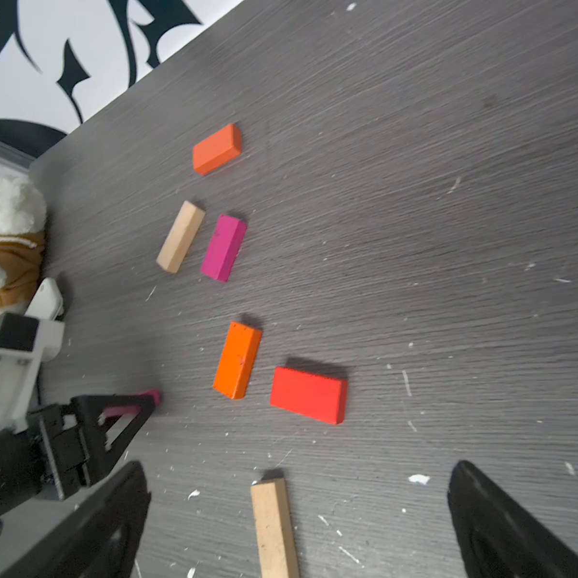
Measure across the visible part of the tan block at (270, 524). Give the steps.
Real size ≈ 3.0 cm
Opposite edges: (255, 527), (292, 522)
Size in pixels = √((292 − 255)² + (527 − 522)²) = 37 px
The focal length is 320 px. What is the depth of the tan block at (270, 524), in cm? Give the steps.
Depth = focal length × real size ÷ size in pixels = 320 × 3.0 ÷ 37 = 25.9 cm
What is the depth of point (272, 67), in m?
0.361
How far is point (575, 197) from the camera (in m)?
0.198
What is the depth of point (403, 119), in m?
0.267
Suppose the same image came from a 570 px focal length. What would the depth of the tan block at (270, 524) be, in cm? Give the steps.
Depth = focal length × real size ÷ size in pixels = 570 × 3.0 ÷ 37 = 46.2 cm
